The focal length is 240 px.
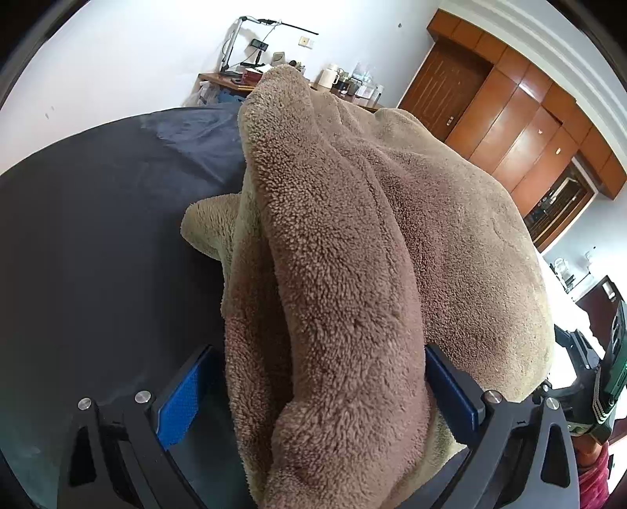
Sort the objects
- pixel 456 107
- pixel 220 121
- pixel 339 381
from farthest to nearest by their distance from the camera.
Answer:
pixel 456 107
pixel 220 121
pixel 339 381

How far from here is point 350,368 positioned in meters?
0.064

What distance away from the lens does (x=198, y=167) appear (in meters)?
0.181

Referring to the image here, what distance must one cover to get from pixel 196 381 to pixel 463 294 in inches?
5.21

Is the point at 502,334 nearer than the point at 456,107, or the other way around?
the point at 502,334

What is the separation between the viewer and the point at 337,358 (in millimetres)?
65

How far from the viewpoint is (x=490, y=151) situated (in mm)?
1939

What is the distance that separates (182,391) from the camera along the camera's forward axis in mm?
69

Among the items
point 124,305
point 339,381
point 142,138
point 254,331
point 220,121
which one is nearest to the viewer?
point 339,381

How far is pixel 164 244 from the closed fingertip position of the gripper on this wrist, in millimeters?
119

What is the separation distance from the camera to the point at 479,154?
80.54 inches

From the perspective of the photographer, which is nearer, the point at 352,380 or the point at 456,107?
the point at 352,380

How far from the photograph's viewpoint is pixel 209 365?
0.096m

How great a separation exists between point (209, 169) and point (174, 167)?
0.039 meters

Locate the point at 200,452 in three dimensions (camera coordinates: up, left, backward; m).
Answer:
(-0.093, 0.061, -0.086)

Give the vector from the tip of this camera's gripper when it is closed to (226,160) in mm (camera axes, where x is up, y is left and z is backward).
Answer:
(141, 88, -70)

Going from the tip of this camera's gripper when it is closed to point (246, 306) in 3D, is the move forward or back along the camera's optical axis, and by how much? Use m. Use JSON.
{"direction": "back", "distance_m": 0.045}

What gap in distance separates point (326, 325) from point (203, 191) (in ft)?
0.537

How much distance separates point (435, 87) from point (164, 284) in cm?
391.0

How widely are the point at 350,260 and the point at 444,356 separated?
0.198 feet

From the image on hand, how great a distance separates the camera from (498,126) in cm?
172.9

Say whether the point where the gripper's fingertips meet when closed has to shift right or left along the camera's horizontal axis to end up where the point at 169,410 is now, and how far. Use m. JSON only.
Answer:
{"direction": "left", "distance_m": 0.049}

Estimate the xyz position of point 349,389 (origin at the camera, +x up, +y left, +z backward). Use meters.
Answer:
(-0.033, -0.009, -0.062)

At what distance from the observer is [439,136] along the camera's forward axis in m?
2.734

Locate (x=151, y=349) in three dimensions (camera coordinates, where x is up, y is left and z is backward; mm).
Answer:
(-42, 90, -102)

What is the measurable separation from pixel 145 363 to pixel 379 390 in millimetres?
116

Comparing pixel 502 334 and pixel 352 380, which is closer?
pixel 352 380
